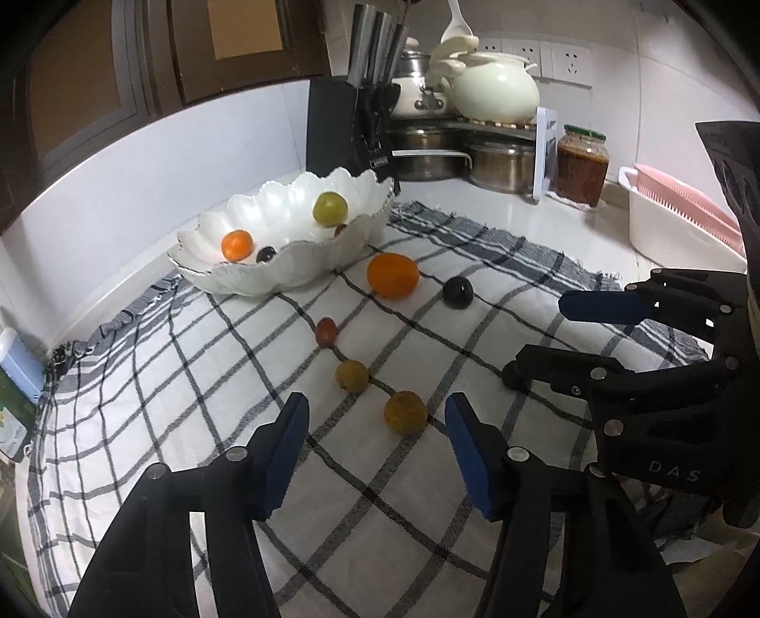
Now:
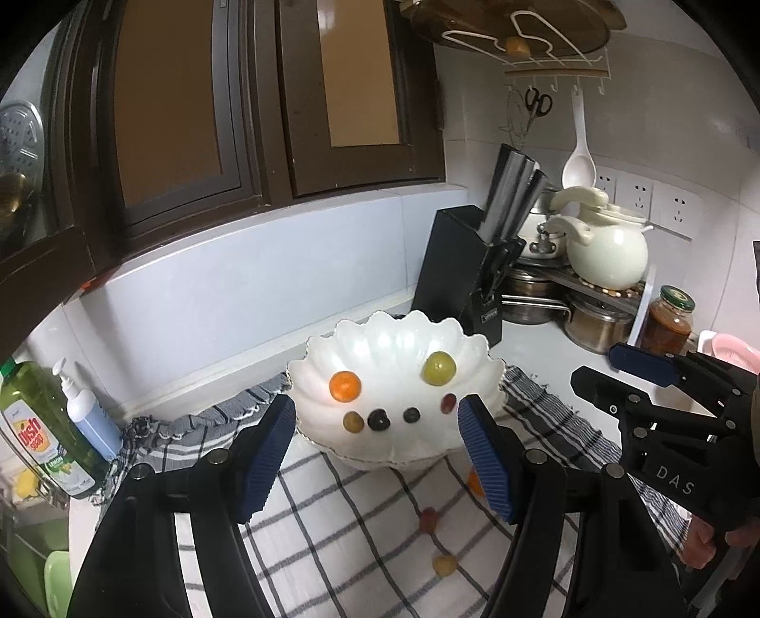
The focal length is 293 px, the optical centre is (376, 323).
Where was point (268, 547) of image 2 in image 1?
[159, 413]
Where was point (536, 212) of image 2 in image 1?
[417, 75]
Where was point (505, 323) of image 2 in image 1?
[406, 183]
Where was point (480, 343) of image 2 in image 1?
[369, 178]
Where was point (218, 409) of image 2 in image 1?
[126, 311]
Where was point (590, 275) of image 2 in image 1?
[478, 112]
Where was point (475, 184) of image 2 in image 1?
hidden
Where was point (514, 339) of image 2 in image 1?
[416, 191]
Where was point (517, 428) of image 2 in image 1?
[424, 242]
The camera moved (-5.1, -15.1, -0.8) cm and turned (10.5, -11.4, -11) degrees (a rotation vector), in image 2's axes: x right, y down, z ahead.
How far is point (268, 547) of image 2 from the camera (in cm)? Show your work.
In image 1: (159, 413)
Lens distortion: too large to triangulate
Depth: about 22.3 cm
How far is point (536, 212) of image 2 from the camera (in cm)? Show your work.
In image 1: (417, 75)
Lens distortion: too large to triangulate
Depth: about 44.3 cm
